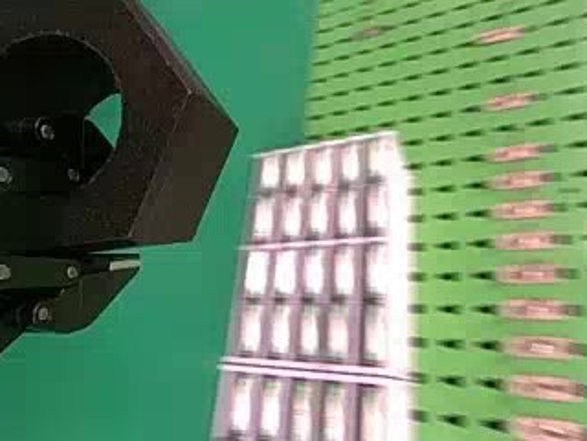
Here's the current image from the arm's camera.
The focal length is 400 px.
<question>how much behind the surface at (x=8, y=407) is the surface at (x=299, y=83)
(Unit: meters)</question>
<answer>Approx. 0.537 m</answer>
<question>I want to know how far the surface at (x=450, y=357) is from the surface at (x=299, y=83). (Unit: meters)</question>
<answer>Approx. 0.597 m</answer>
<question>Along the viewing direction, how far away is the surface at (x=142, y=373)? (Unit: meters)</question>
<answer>Approx. 0.415 m</answer>
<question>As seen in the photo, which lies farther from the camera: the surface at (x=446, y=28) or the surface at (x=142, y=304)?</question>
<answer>The surface at (x=446, y=28)</answer>
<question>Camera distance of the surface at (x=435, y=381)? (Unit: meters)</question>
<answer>Approx. 0.551 m</answer>
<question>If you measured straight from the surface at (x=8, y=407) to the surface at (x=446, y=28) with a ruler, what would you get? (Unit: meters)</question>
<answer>Approx. 0.876 m</answer>
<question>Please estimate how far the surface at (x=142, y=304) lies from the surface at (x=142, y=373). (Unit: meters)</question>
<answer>Approx. 0.072 m</answer>
